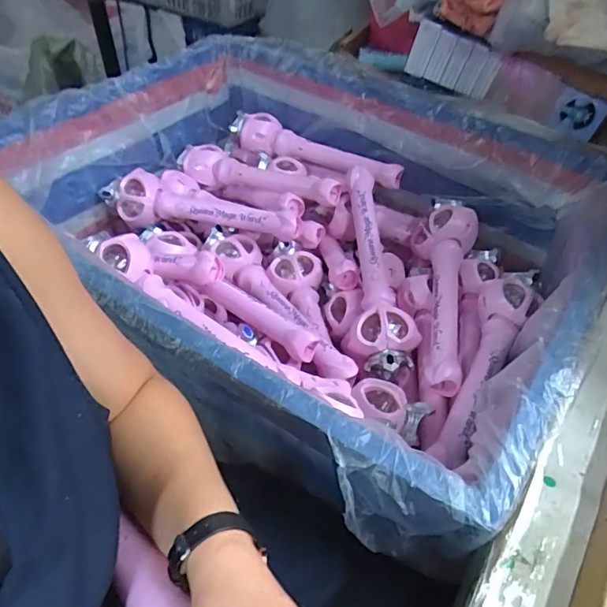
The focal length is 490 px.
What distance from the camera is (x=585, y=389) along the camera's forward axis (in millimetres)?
449

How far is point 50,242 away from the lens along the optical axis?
0.28m

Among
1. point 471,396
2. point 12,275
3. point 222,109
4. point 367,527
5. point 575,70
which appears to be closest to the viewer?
point 12,275

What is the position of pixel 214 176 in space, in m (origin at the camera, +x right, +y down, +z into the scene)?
(-0.171, -0.241, 0.938)

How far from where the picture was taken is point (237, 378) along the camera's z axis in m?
0.44

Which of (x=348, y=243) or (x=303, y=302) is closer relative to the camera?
(x=303, y=302)

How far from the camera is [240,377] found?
0.44 meters

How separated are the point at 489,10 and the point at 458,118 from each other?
0.16m

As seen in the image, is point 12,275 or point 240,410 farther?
point 240,410

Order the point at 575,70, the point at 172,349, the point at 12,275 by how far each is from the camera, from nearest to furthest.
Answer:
the point at 12,275
the point at 172,349
the point at 575,70

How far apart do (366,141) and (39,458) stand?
0.78 m

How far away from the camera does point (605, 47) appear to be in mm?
642

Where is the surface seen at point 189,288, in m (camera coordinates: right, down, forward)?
(-0.177, -0.024, 0.763)

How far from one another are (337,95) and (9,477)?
84.5 centimetres

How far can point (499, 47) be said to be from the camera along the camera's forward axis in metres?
0.75

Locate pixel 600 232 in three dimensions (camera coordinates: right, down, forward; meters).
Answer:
(0.378, -0.091, 0.626)

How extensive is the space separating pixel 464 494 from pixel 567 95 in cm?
67.1

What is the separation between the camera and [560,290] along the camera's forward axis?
1.778 ft

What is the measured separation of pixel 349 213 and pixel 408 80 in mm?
255

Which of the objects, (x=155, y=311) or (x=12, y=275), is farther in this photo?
(x=155, y=311)

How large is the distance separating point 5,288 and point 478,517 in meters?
0.34

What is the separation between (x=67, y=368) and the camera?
253mm

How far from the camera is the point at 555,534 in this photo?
1.247 ft
